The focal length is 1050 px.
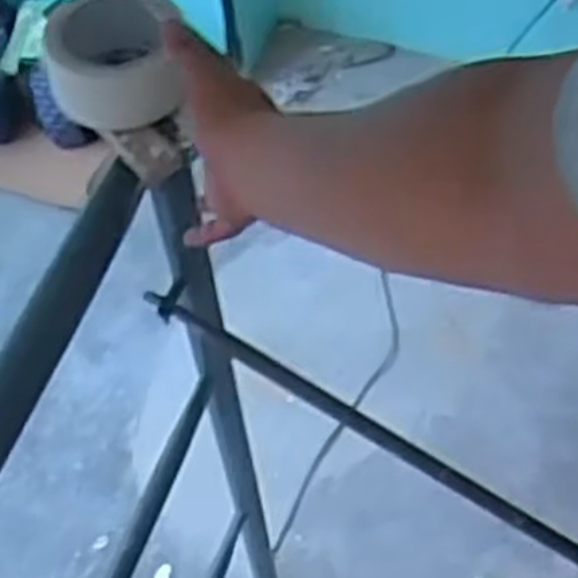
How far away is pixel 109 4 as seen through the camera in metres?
0.763

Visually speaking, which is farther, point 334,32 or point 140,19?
point 334,32

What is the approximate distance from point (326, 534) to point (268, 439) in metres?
0.259

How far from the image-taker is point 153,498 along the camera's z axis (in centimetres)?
109.3

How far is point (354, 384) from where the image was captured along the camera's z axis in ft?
7.712

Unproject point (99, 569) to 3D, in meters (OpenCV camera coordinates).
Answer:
(-0.413, 0.613, 2.236)

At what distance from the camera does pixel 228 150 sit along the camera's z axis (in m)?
0.651

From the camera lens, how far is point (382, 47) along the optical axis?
2.850 metres

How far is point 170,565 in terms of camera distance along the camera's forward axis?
7.350ft

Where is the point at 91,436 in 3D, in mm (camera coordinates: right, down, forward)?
(-459, 343, 2400)

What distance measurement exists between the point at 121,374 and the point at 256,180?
1.900 metres

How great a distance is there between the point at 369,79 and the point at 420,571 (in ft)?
4.394

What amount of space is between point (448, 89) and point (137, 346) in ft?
6.735

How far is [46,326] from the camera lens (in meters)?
0.713

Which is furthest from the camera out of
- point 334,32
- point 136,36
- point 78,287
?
point 334,32

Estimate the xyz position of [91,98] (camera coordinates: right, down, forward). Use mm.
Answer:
(-137, -132, 734)

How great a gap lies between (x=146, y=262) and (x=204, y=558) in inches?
28.27

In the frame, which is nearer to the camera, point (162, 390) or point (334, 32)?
point (162, 390)

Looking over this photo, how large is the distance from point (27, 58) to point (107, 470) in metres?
1.173

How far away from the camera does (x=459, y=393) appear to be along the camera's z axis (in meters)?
2.329

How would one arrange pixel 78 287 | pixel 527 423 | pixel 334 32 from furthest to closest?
pixel 334 32 > pixel 527 423 > pixel 78 287

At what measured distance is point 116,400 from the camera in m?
2.445
